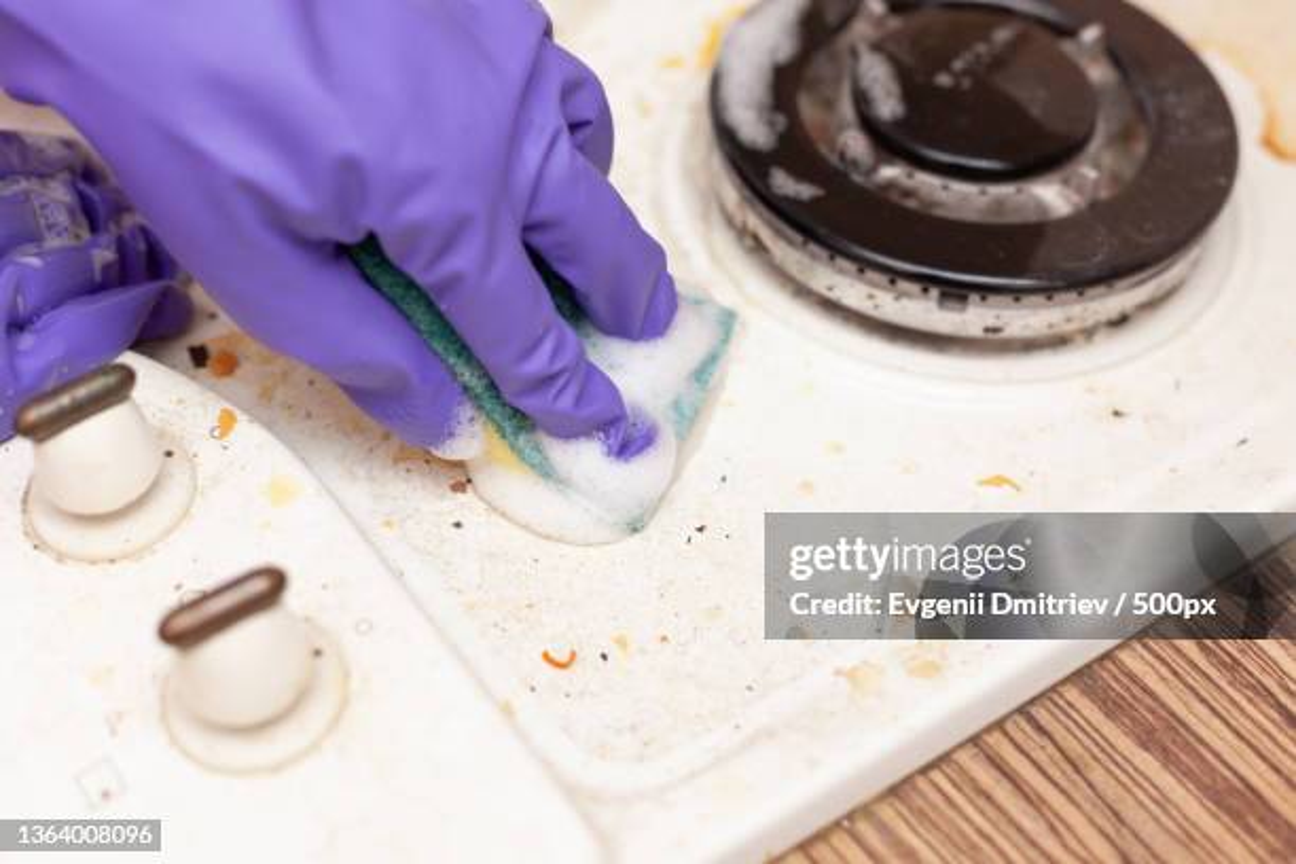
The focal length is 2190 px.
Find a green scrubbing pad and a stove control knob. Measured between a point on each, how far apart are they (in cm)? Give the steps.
Green scrubbing pad: at (483, 382), depth ≈ 45.3 cm
Stove control knob: at (248, 676), depth ≈ 39.4 cm
Difference across the image ≈ 6.6 cm
Depth difference = 45.3 - 39.4 = 5.9 cm
Total distance = √(difference across the image² + depth difference²) = √(6.6² + 5.9²) = 8.9 cm
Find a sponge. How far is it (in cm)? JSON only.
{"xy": [547, 458], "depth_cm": 46.8}
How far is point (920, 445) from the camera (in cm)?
49.9
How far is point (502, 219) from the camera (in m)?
0.42
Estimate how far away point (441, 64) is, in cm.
41.3
